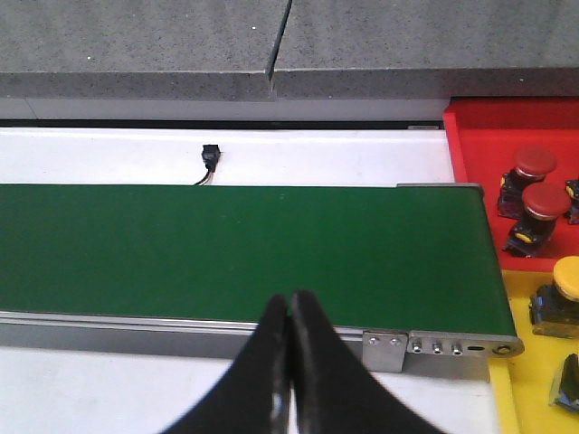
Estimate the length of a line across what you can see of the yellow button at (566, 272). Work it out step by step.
Physical size ≈ 3.2 cm
Edges: (566, 257), (566, 297)
Size in the image = 297 - 257 = 40 px
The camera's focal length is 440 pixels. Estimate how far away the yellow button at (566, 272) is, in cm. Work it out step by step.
Distance from the camera = focal length * physical size / size in the image = 440 * 3.2 / 40 = 35.2 cm
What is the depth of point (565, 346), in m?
0.380
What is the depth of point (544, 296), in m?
0.373
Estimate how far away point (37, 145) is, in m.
0.641
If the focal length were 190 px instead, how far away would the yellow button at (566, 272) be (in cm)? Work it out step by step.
Distance from the camera = focal length * physical size / size in the image = 190 * 3.2 / 40 = 15.2 cm
